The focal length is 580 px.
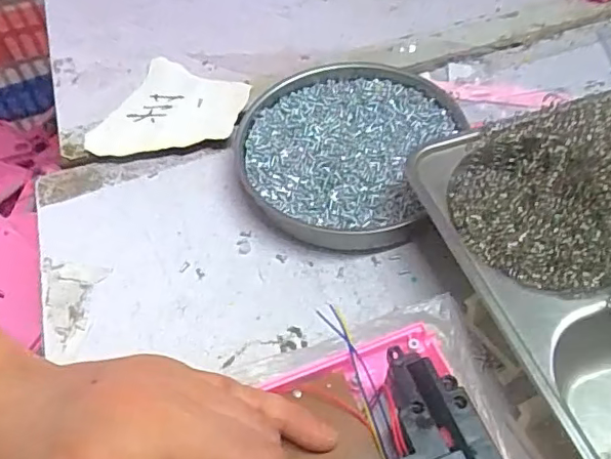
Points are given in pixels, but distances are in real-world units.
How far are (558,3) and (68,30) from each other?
38.1cm

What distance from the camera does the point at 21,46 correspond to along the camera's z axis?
1.12 meters

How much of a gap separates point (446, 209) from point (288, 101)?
14.3 centimetres

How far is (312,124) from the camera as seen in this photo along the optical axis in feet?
1.24

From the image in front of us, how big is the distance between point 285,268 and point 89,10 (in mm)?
308

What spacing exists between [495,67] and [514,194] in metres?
0.15

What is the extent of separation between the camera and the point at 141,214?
1.179 feet

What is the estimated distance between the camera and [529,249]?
0.905 ft

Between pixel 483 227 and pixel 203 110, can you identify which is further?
pixel 203 110

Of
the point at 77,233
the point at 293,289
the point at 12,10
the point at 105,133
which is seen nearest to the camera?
the point at 293,289

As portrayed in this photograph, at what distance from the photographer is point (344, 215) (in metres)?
0.34

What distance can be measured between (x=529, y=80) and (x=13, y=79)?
108.1 cm

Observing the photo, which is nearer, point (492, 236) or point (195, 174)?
point (492, 236)

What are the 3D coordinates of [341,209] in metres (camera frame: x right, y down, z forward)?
(0.021, -0.012, 0.340)

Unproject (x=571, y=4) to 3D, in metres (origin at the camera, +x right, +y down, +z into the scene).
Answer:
(0.201, -0.170, 0.441)

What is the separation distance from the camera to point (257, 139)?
0.36 meters

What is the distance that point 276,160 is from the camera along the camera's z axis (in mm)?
356

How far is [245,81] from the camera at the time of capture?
0.41m

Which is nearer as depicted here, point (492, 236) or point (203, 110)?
point (492, 236)

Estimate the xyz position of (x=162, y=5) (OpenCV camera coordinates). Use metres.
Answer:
(-0.119, -0.186, 0.484)

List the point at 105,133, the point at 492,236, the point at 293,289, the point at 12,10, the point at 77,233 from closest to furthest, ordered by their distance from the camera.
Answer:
the point at 492,236 → the point at 293,289 → the point at 77,233 → the point at 105,133 → the point at 12,10

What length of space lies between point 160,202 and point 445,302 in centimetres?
18.9

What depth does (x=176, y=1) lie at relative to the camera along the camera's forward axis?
19.23 inches
